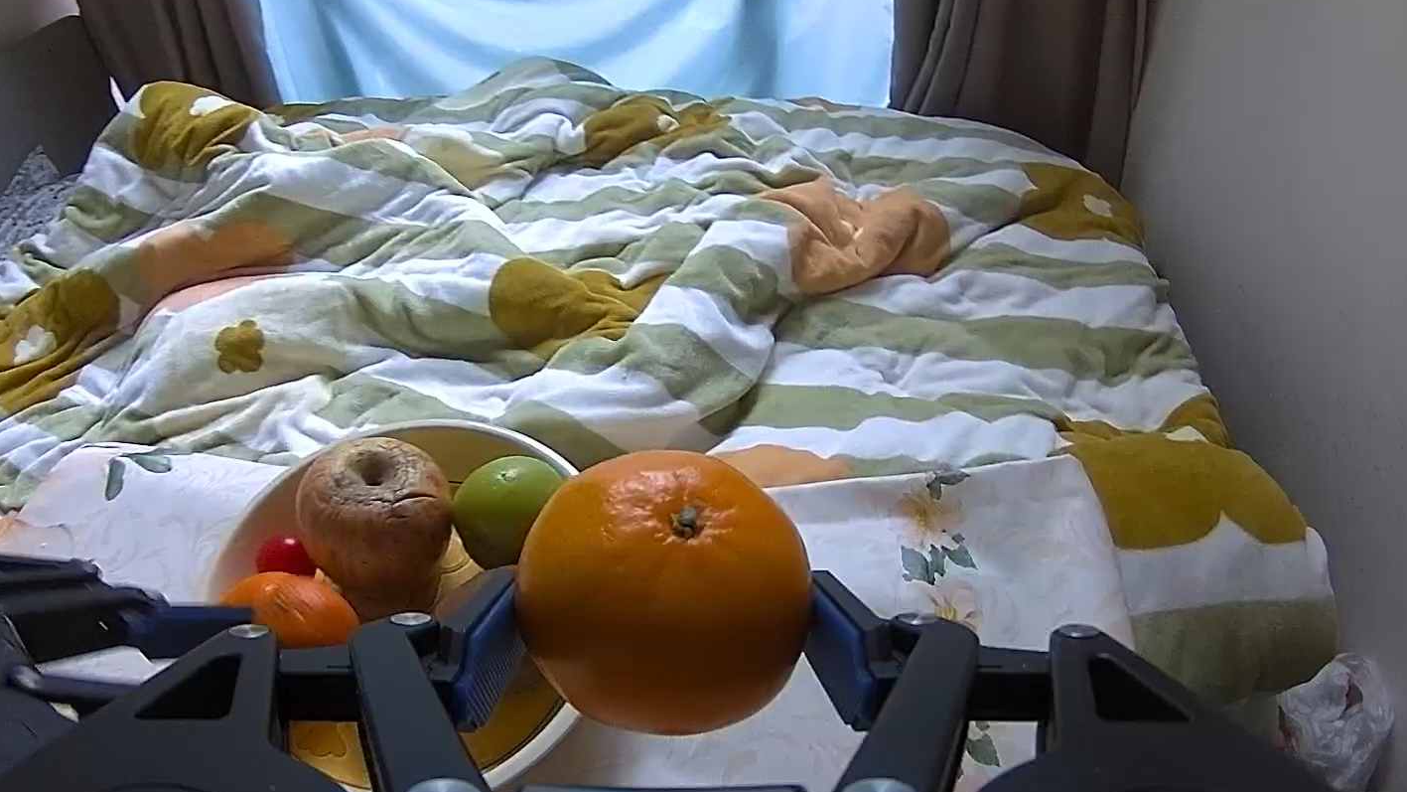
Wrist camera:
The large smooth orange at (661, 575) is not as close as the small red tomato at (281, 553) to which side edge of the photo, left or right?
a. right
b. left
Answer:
b
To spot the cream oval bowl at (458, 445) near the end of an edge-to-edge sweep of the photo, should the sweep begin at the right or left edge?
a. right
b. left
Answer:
a
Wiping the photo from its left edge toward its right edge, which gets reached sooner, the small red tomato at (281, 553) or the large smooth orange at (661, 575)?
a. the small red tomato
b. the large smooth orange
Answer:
a
